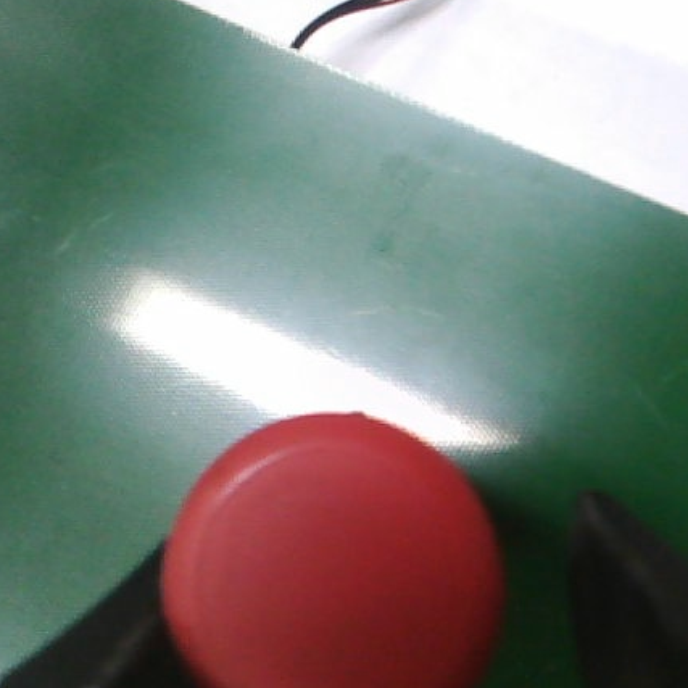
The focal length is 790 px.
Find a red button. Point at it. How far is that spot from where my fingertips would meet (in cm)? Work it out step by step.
Where the fingertips would meet: pixel (411, 565), depth ≈ 11.7 cm
Red button: pixel (334, 579), depth ≈ 8.4 cm
Forward = object depth − fingertip depth = 8.4 − 11.7 = -3.3 cm
Right of the fingertips ≈ -0.9 cm
Down from the fingertips ≈ -0.8 cm
Distance = √(forward² + right² + down²) = √((-3.3)² + (-0.9)² + (-0.8)²) = 3.5 cm
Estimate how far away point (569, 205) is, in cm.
16.9
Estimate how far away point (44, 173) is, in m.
0.18
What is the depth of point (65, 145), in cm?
18.3
